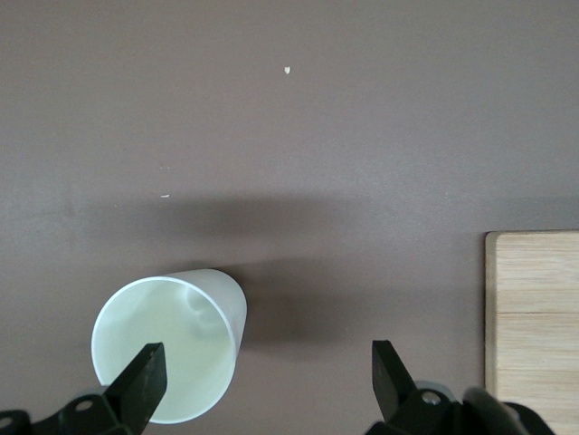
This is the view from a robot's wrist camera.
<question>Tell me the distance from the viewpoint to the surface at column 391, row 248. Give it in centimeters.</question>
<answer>Depth: 24.7 cm.</answer>
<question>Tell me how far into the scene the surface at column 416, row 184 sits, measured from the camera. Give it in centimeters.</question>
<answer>Its depth is about 24.4 cm.</answer>
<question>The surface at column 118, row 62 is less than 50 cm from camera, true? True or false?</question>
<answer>true</answer>
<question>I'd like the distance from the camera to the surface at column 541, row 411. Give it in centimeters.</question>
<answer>Estimated at 23.0 cm.</answer>
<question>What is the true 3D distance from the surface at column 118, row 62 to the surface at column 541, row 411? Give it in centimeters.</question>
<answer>It comes to 38.3 cm.</answer>
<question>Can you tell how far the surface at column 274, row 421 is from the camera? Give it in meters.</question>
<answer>Maybe 0.256 m.</answer>
